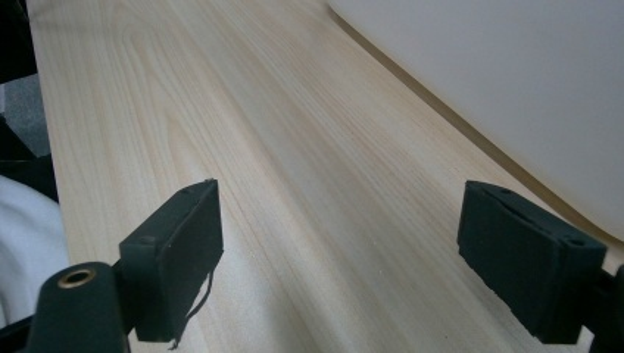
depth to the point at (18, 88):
1.258 meters
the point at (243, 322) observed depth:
0.124 meters
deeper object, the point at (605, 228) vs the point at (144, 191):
The point at (144, 191)
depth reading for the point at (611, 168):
0.106 meters
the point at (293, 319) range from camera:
0.123 meters
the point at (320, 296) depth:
0.127 meters
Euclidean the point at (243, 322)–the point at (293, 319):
0.020 meters
